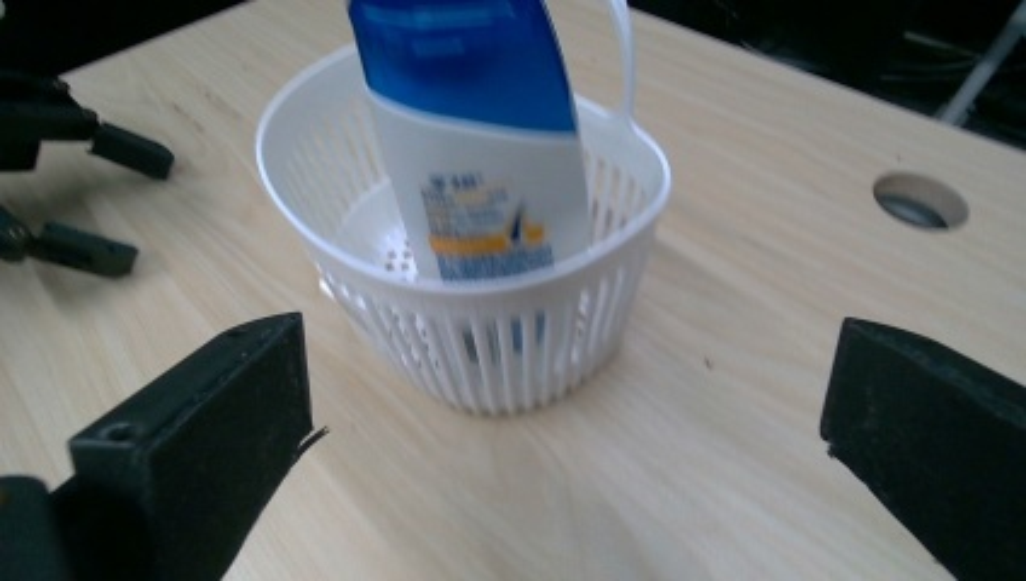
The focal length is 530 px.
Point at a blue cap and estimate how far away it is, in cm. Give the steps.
Position in the image: (460, 56)
Opposite edges: (364, 65), (562, 65)
Size in the image = 562 - 364 = 198 px
Real size: about 5.1 cm
Distance from the camera = focal length * real size / size in the image = 530 * 5.1 / 198 = 13.7 cm
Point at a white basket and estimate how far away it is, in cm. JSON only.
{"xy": [499, 342], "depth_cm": 18.0}
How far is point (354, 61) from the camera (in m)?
0.233
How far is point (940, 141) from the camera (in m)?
0.330
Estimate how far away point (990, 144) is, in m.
0.326
